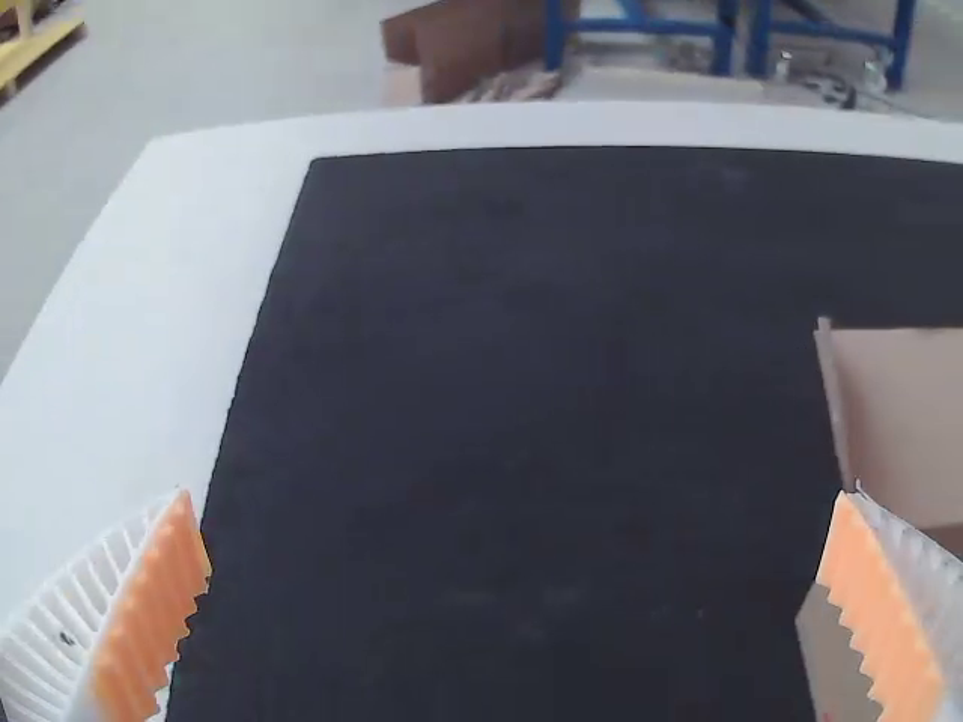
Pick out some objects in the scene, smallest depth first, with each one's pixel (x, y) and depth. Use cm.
- open cardboard box: [894, 397], 42.9 cm
- black mat: [510, 435], 58.0 cm
- brown cardboard box: [456, 45], 270.2 cm
- blue metal rack: [813, 23], 341.7 cm

